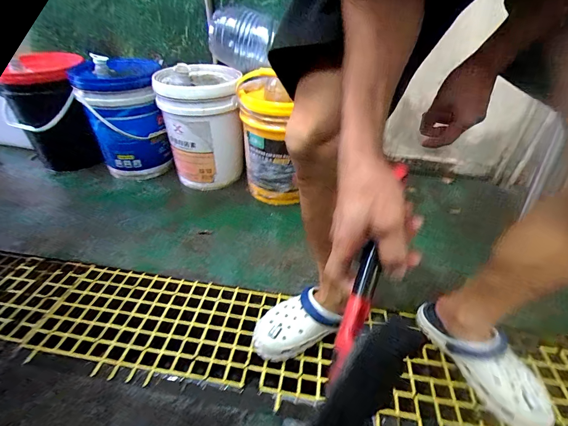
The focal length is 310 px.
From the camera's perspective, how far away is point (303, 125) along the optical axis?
416mm

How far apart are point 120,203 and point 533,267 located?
43.78 inches

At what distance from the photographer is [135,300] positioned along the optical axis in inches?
30.15

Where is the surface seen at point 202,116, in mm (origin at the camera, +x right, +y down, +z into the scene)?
(-264, -313, 984)

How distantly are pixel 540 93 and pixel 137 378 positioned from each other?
0.84 meters

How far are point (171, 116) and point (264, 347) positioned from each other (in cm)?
74.7

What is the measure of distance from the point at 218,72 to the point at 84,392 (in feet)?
3.18

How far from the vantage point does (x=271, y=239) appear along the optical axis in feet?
3.24

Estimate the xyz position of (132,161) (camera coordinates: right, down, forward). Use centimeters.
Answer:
(-55.4, -18.9, 111.8)

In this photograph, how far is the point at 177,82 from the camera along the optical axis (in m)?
0.97

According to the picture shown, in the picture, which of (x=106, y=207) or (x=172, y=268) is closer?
(x=172, y=268)

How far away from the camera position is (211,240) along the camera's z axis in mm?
962

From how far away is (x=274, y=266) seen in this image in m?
0.88

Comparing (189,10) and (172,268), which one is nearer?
(172,268)

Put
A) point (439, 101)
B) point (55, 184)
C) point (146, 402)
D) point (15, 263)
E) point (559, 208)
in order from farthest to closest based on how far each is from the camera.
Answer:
point (55, 184)
point (15, 263)
point (146, 402)
point (439, 101)
point (559, 208)

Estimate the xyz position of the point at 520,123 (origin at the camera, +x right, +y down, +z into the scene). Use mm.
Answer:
(864, -327, 1116)

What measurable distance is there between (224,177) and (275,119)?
0.30 meters

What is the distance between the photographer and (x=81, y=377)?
1.994ft

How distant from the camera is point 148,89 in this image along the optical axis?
43.92 inches

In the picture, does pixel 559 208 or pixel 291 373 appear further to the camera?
pixel 291 373

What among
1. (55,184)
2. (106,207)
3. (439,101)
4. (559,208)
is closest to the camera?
(559,208)

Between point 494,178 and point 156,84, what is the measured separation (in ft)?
4.28

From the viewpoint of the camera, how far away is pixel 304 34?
377mm
